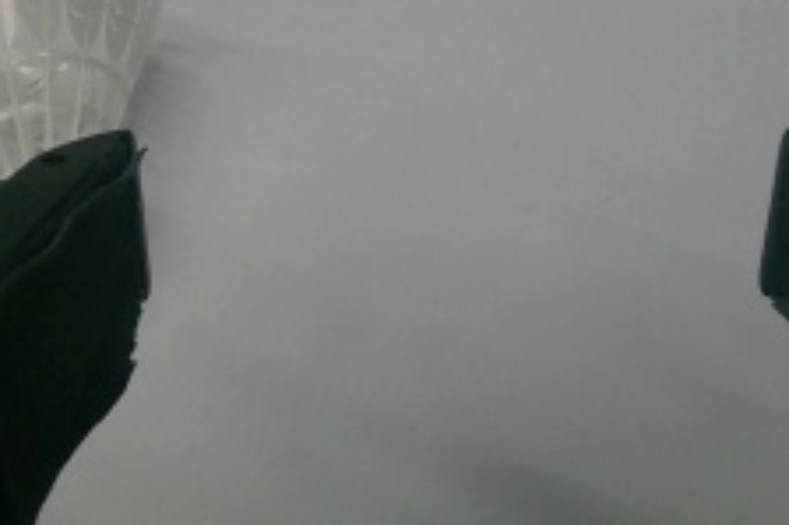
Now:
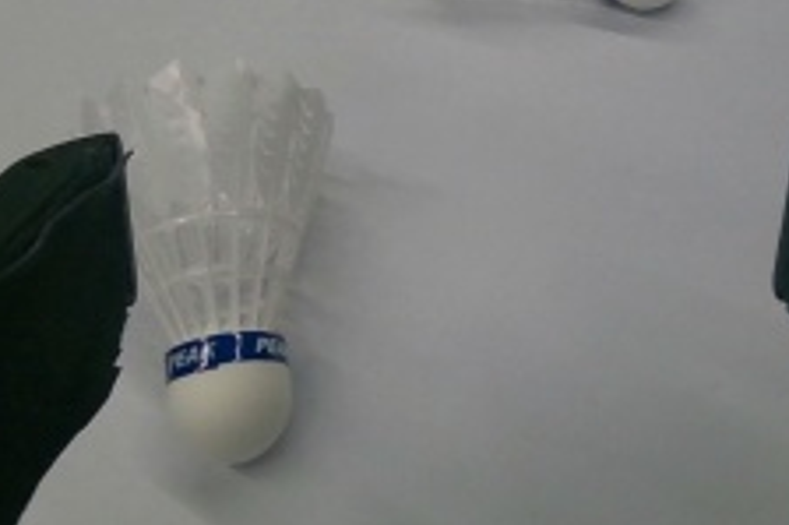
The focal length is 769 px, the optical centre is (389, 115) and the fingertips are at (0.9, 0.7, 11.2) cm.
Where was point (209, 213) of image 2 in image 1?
[16, 54]
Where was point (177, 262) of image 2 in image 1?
out of view
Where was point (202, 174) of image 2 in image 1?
[6, 14]
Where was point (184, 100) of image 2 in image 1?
out of view
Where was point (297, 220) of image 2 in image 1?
[120, 68]
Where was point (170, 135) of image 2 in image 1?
out of view
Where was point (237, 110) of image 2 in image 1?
out of view
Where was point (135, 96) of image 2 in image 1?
out of view
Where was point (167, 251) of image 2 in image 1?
out of view
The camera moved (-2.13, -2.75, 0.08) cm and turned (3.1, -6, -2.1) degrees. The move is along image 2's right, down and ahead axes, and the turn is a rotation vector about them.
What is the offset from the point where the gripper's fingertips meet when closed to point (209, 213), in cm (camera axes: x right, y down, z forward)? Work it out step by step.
In image 1: (16, 54)
Lens distortion: small
Corrected for the turn = (16, 54) rotated by (-3.1, 6, 2.1) degrees = (114, 86)
Shift in y = 86 - 213 = -127 px
Pixels from centre = 86 - 115 = -29 px
Depth = (focal length * move down - pixels from centre * move ahead) / shift = (769 * (-2.75) - (-29) * 0.08) / (-127) = (-2114.75 - (-2.32)) / (-127) = -2112.43 / (-127) = 16.6 cm
Right of the camera = (x - centre x) * depth / focal length = (209 - 389) * 16.6 / 769 = -3.9 cm
Down from the camera = (y - centre y) * depth / focal length = (213 - 115) * 16.6 / 769 = 2.1 cm
From the fingertips = (right, down, depth) - fingertips = (-3.9, 2.1, 16.6) - (0.9, 0.7, 11.2) = (-4.8, 1.4, 5.4) cm
Would the fingertips close on that exact spot? no
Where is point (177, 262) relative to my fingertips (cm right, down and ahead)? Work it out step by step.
In image 1: out of view, so can't triangulate
Depth ~ 16.4 cm
Right of the camera = (x - centre x) * depth / focal length = (177 - 389) * 16.4 / 769 = -4.5 cm
Down from the camera = (y - centre y) * depth / focal length = (262 - 115) * 16.4 / 769 = 3.1 cm
From the fingertips = (right, down, depth) - fingertips = (-4.5, 3.1, 16.4) - (0.9, 0.7, 11.2) = (-5.4, 2.4, 5.2) cm
Would the fingertips close on that exact spot? no
